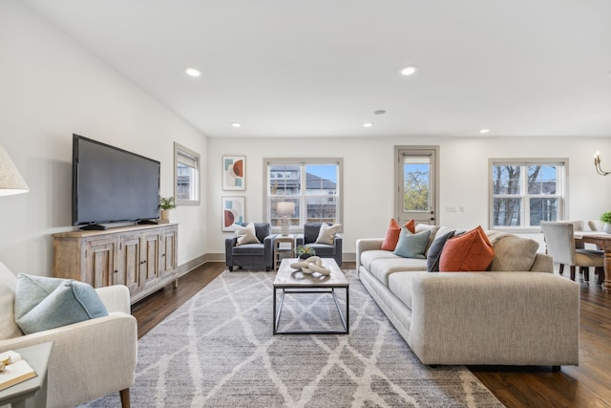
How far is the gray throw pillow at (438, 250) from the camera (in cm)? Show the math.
Opposite edges: (449, 231), (430, 272)
Real span: about 40.0 cm
Apparent span = sqrt((449 - 430)^2 + (272 - 231)^2) = 45 px
Focal length: about 270 px
Depth = focal length * real span / apparent span = 270 * 40.0 / 45 = 240.0 cm
